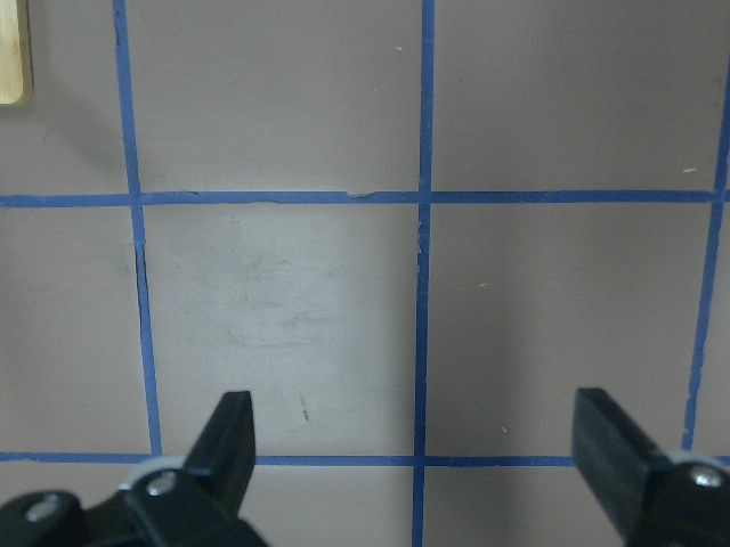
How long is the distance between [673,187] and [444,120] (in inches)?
7.65

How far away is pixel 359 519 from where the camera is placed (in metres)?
0.49

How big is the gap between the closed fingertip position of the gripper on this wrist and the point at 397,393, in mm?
319

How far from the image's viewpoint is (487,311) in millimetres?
454

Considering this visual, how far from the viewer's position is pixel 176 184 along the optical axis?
43.7 cm

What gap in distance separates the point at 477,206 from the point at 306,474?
0.933 ft

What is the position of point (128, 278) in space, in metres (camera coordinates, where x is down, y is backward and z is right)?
(0.006, -0.453, -0.209)

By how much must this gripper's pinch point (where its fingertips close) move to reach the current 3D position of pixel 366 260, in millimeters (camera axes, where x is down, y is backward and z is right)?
(-48, -288, -18)

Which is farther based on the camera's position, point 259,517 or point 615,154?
point 259,517

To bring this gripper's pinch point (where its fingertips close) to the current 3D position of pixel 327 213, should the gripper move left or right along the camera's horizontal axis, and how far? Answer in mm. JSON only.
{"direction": "left", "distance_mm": 50}

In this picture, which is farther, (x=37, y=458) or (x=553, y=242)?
(x=37, y=458)

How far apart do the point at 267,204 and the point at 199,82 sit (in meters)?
0.11

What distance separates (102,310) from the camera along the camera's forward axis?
459mm

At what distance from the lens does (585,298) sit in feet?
1.48

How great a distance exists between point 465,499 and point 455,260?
0.735 ft

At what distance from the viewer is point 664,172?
430 millimetres

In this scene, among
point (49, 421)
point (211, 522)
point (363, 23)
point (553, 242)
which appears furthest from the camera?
point (49, 421)

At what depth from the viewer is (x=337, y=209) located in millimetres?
439

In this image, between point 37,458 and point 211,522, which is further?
point 37,458

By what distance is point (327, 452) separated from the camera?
48.2 cm

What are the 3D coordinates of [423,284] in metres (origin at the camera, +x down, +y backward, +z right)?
(0.011, -0.451, 0.042)

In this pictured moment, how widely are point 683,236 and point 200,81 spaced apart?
412 mm

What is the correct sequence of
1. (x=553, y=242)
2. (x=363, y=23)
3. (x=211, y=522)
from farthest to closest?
1. (x=553, y=242)
2. (x=363, y=23)
3. (x=211, y=522)

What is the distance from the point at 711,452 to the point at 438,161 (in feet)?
1.18

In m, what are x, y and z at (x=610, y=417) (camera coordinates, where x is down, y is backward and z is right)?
(0.034, -0.124, 0.055)

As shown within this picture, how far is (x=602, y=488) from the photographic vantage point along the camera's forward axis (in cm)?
12.6

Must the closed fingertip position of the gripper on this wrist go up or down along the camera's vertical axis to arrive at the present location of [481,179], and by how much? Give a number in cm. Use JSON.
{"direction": "up", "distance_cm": 11.3}
